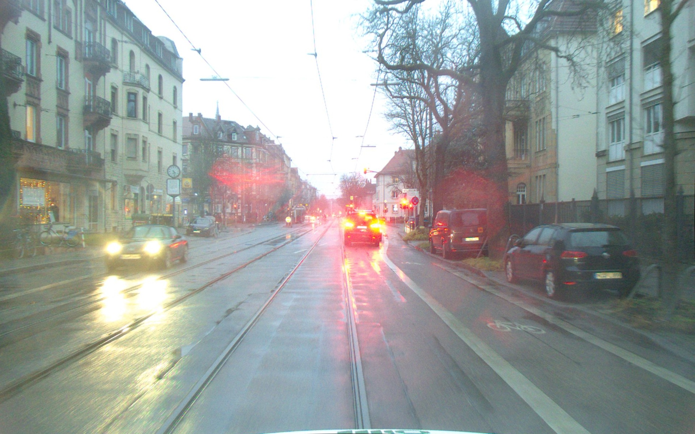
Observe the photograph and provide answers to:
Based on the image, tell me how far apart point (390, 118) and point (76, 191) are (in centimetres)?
2173

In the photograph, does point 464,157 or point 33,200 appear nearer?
point 33,200

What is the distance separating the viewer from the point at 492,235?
18.1m

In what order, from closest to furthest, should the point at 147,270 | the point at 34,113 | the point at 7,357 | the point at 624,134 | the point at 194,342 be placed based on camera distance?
the point at 7,357 → the point at 194,342 → the point at 147,270 → the point at 624,134 → the point at 34,113

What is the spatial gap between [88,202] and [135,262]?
2548 cm

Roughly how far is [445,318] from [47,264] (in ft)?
46.8

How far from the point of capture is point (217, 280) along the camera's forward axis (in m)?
14.0

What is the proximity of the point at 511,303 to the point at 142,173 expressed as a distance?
41.5 metres

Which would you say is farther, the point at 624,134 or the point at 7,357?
the point at 624,134

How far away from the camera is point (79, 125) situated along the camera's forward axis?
3786cm

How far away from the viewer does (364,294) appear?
37.6ft

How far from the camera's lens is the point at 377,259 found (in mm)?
20782

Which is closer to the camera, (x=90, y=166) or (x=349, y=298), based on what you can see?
(x=349, y=298)

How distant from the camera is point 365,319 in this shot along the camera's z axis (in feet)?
29.3

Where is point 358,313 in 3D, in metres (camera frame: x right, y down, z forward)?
(0.08, 1.51, 9.26)

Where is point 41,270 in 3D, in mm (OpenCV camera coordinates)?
(-9149, 1600, 17127)

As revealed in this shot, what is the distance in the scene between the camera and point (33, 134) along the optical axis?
1295 inches

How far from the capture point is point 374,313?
30.8 ft

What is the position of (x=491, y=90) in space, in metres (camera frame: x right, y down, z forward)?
(4.23, -3.58, 17.84)

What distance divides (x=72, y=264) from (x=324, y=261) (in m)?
8.45

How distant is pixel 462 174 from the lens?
147 ft

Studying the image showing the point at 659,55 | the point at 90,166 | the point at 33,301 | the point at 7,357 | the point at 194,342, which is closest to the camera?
the point at 7,357

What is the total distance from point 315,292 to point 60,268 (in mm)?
10602
